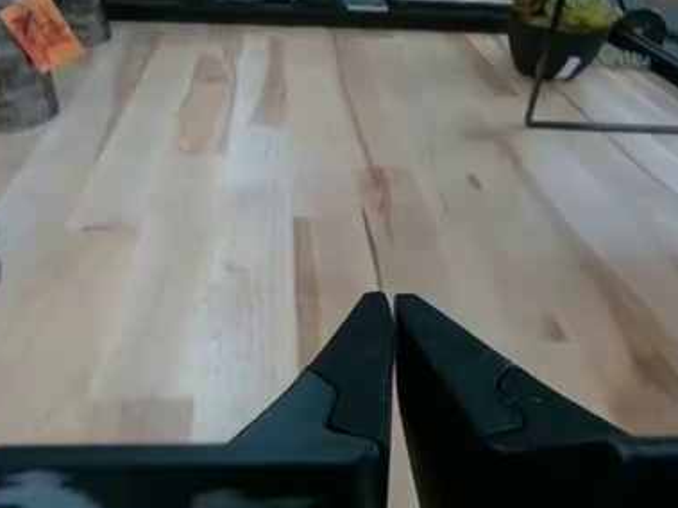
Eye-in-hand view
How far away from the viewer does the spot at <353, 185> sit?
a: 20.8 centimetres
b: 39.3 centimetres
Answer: b: 39.3 centimetres
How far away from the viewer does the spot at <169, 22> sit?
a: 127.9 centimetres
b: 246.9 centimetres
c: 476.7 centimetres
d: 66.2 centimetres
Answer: d: 66.2 centimetres
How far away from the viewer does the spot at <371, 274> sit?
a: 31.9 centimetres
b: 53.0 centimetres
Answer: a: 31.9 centimetres
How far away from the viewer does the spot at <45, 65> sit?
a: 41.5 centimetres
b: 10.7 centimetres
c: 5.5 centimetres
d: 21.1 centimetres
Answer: a: 41.5 centimetres
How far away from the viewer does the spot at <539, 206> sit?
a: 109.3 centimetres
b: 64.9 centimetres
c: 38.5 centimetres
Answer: c: 38.5 centimetres
